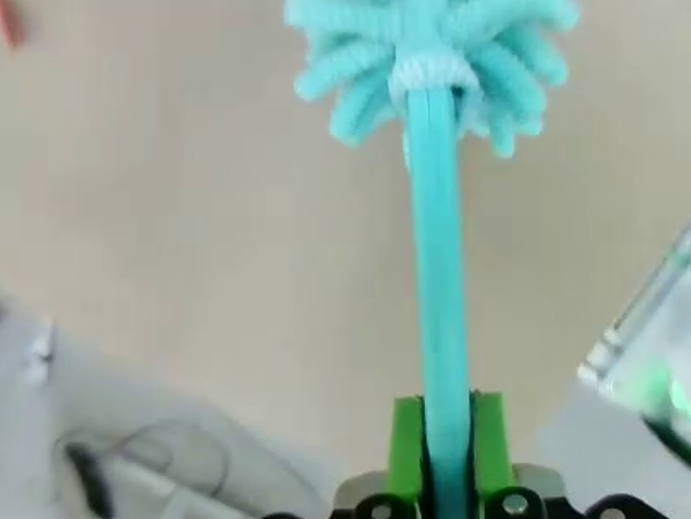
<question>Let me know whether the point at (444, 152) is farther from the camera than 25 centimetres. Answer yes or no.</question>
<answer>No</answer>
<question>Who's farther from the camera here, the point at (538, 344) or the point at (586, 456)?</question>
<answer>The more distant is the point at (586, 456).</answer>
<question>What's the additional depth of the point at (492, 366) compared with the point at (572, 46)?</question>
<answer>10.0 centimetres behind.</answer>
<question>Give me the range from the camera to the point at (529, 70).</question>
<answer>I'd say 13.1 centimetres.</answer>
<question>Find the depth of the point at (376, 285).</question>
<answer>Approximately 39.4 centimetres.</answer>
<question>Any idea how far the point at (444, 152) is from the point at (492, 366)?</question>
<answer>~30.9 centimetres</answer>
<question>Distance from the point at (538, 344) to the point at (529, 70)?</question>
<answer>Roughly 29.1 centimetres in a straight line.</answer>
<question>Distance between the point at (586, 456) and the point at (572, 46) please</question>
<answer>I'd say 141.2 centimetres.</answer>
